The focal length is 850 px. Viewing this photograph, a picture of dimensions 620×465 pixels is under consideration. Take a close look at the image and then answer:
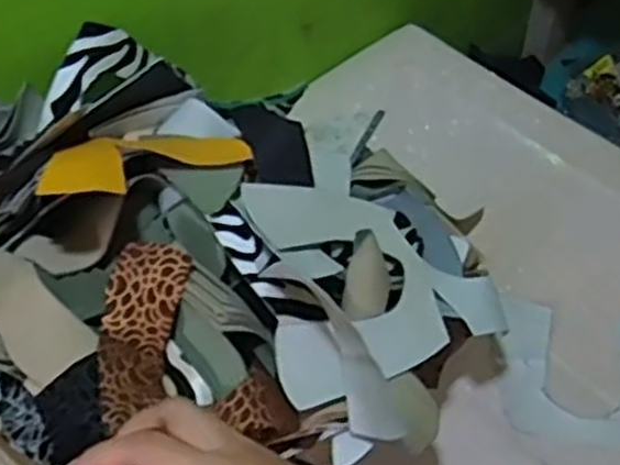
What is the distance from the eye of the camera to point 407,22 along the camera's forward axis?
94.3 cm

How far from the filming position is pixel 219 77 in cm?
76.8

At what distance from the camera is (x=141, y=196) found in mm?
619

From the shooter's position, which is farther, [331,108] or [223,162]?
[331,108]

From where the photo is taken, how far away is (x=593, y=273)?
0.744m

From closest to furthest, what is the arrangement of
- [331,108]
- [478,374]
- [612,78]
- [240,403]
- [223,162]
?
[240,403] → [223,162] → [478,374] → [331,108] → [612,78]

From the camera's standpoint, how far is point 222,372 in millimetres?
539

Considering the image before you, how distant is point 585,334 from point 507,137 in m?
0.226

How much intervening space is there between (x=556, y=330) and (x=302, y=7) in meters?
0.384

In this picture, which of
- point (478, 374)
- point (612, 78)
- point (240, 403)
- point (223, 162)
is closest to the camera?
point (240, 403)

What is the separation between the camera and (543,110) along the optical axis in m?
0.844

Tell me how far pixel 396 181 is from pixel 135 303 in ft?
0.756

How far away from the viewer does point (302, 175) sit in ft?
1.953

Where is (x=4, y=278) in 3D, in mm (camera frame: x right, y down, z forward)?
(-191, 28, 543)

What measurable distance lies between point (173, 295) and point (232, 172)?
0.090 m

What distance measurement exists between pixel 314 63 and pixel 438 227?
1.009 ft

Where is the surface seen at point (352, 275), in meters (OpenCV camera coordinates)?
(0.029, 0.029, 0.575)

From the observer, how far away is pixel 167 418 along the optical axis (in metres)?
0.415

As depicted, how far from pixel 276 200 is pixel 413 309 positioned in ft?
0.387

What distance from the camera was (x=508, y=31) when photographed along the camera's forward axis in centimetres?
108.2

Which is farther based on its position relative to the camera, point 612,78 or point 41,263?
point 612,78

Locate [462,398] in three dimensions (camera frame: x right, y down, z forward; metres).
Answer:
(0.119, 0.129, 0.669)
